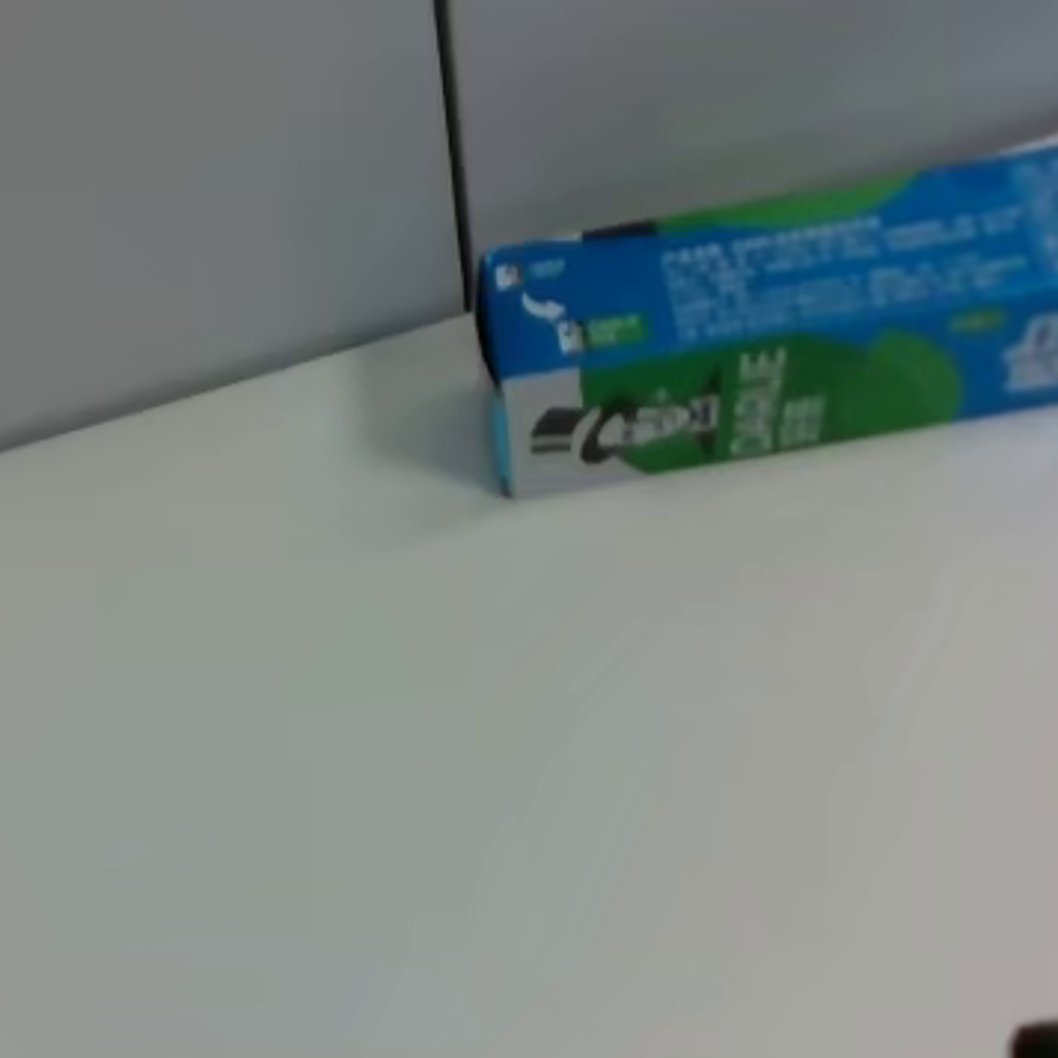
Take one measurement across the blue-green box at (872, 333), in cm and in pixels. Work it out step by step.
Actual size ≈ 6.6 cm
Opposite edges: (848, 189), (890, 432)
Size in the image = √((890 - 848)² + (432 - 189)²) = 247 px
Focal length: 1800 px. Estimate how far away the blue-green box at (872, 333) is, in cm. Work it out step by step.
Distance = focal length × actual size / size in the image = 1800 × 6.6 / 247 = 48.1 cm
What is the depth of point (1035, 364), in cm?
47.5
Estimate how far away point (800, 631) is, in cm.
47.8
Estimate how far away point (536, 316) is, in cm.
47.0
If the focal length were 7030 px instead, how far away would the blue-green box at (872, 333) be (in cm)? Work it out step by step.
Distance = focal length × actual size / size in the image = 7030 × 6.6 / 247 = 187.8 cm
